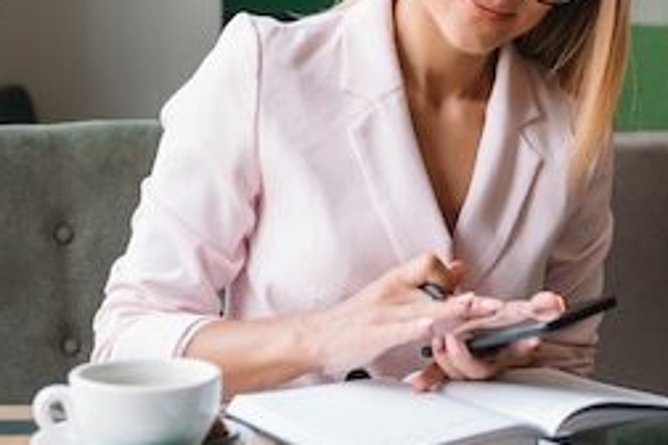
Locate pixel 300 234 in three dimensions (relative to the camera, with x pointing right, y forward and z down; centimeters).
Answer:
(-3, 163, 1)

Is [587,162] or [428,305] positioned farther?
[587,162]

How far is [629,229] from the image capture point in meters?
2.18

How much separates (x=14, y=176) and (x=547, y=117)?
0.57m

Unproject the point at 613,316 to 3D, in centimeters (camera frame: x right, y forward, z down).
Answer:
(36, 218, 12)

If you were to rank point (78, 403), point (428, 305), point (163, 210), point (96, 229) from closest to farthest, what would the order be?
point (78, 403)
point (428, 305)
point (163, 210)
point (96, 229)

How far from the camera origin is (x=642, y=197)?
219cm

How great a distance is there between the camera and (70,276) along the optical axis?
74.7 inches

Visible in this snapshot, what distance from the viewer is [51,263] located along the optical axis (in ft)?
6.18

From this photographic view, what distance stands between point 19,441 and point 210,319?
31cm

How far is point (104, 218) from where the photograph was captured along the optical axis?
1.89 meters

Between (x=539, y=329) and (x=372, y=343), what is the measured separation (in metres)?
0.18

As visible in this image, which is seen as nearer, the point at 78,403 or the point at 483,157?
the point at 78,403

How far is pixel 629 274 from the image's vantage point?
7.16 ft

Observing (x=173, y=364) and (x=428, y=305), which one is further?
(x=428, y=305)

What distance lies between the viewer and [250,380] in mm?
1428

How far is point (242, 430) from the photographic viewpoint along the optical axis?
118cm

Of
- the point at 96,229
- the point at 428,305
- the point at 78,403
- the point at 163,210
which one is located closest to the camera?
the point at 78,403

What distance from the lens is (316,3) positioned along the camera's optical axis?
3.80m

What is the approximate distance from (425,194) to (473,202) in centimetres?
6

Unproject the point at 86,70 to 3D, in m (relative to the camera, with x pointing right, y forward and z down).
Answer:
(-0.53, 3.72, -0.33)

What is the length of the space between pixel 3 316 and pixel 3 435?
24.6 inches

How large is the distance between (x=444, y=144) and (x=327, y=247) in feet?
0.65
